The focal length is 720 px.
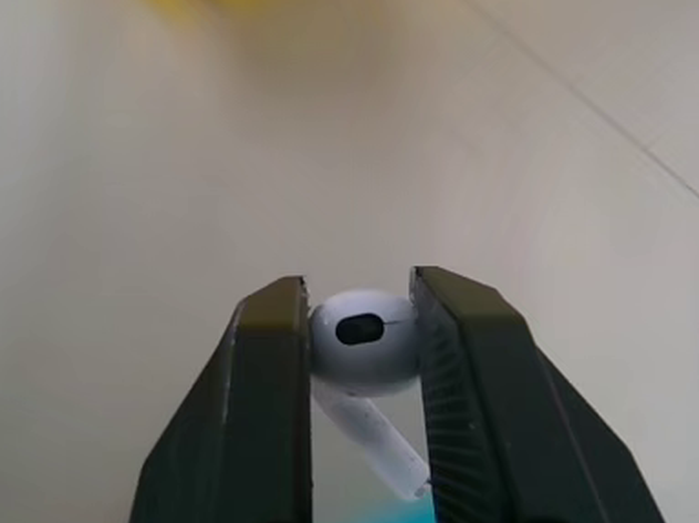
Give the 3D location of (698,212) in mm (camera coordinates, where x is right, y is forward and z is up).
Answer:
(112, 235, 16)

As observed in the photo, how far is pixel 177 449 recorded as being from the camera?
0.216 ft

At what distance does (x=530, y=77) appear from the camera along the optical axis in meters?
0.26

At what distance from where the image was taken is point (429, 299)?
0.284 feet

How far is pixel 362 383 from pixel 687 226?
0.17m

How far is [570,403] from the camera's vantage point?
6.9 centimetres

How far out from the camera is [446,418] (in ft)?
0.25

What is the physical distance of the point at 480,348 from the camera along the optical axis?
73 mm

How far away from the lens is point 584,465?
0.06 metres

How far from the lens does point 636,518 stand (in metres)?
0.06

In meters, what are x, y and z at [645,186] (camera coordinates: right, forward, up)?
(0.096, 0.238, 0.025)

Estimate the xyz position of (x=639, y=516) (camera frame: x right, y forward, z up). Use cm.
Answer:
(2.4, 6.3, -2.2)

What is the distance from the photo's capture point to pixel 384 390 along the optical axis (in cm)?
9.6
